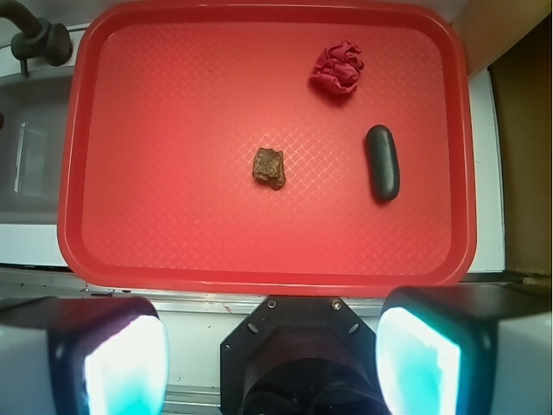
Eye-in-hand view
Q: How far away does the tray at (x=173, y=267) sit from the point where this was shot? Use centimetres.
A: 29.0 centimetres
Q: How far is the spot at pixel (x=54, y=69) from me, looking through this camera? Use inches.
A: 13.0 inches
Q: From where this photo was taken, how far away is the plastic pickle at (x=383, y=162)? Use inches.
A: 10.7 inches
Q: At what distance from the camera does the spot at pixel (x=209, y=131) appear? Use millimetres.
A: 301 millimetres
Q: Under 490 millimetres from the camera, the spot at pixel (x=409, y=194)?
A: yes
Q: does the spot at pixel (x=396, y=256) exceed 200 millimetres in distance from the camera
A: yes
